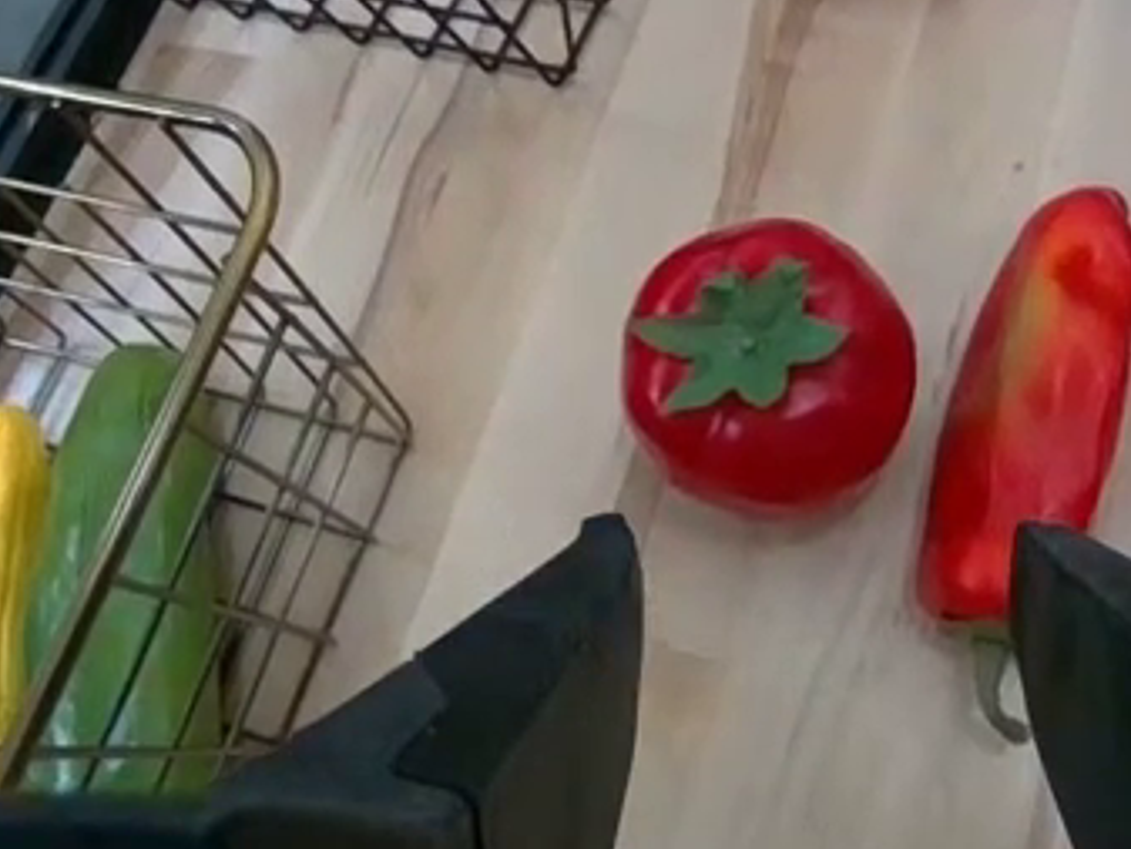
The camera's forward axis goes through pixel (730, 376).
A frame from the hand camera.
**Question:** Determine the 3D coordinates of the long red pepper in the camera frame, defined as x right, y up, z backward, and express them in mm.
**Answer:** (69, -3, -245)

